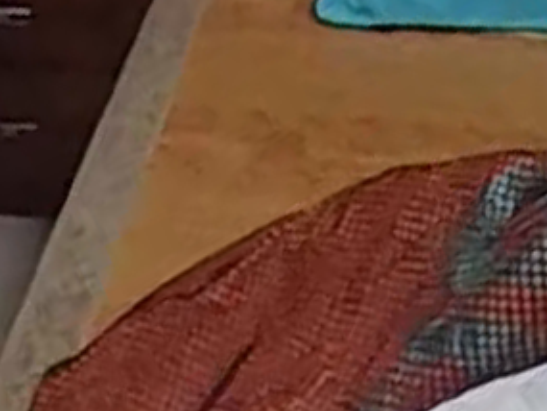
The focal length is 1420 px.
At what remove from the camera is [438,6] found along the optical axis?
4.680 feet

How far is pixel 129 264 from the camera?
1085 mm

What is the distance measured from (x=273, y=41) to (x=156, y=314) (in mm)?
616

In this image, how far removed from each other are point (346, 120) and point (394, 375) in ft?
2.155

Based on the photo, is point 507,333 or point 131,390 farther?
point 131,390

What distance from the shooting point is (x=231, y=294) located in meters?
0.779

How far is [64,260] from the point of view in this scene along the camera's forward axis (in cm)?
110.2

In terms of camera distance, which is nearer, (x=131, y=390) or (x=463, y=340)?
(x=463, y=340)

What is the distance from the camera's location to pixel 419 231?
70.9 centimetres

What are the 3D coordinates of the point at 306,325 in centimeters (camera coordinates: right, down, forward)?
(1.7, 6.0, 72.3)

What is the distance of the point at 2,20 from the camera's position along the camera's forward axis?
171.1cm

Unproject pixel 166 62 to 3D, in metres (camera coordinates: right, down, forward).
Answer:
(-0.100, -0.134, 1.325)

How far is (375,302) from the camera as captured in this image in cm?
70.4

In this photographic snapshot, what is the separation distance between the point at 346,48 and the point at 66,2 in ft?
1.519

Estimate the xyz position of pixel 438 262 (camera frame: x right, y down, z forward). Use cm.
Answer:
(8.1, 2.8, 69.3)

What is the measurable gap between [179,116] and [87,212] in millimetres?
148

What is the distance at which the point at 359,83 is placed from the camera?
1326mm

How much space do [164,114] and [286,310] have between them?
0.542 meters

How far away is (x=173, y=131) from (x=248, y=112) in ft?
0.250

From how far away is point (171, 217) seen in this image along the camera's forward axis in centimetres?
111.1
